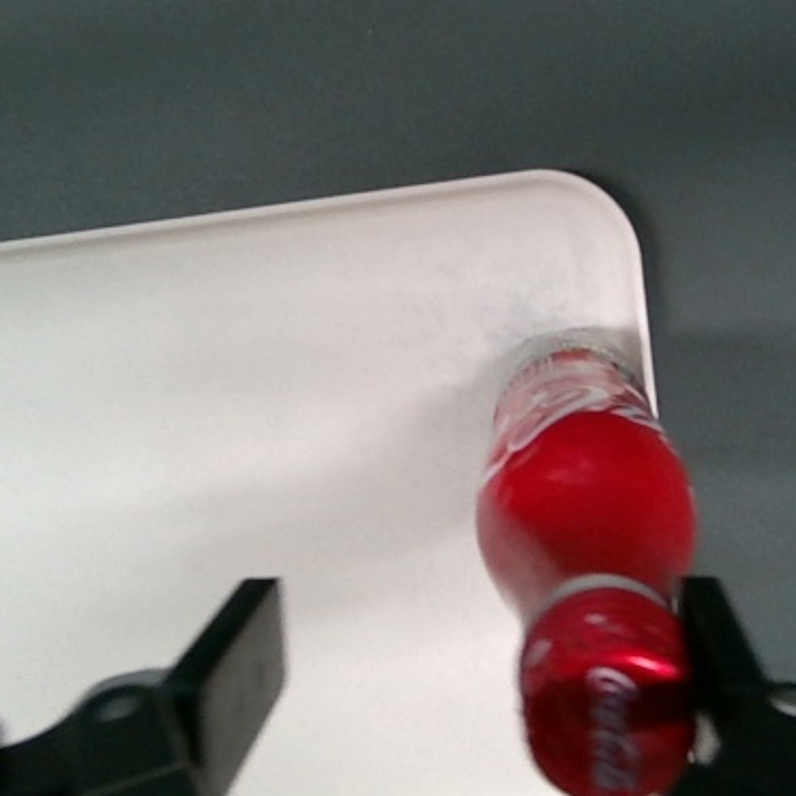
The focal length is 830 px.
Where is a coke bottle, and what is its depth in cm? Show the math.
Location: (586, 503)
Opposite edges: (488, 568), (687, 568)
Size in the image = 687 - 488 = 199 px
True size ≈ 4.1 cm
Distance = focal length · true size / size in the image = 830 · 4.1 / 199 = 17.1 cm
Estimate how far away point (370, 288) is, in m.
0.30
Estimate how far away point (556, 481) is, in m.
0.17
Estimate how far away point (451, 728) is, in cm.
33.1
